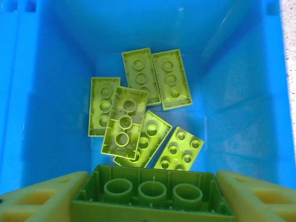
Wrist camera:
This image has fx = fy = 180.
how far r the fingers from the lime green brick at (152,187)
11 mm

